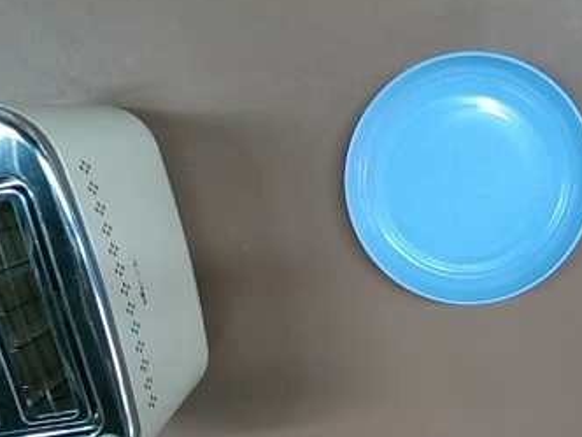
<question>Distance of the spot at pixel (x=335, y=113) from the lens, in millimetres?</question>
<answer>about 561mm</answer>
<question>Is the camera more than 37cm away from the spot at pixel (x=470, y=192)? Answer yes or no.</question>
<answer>yes</answer>
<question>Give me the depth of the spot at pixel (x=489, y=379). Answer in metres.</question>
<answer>about 0.573m</answer>
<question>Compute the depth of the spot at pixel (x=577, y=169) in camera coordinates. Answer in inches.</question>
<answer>about 20.4in</answer>
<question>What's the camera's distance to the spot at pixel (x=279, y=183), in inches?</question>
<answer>about 22.7in</answer>
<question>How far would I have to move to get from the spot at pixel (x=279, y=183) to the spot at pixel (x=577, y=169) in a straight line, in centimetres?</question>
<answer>about 24.1cm</answer>
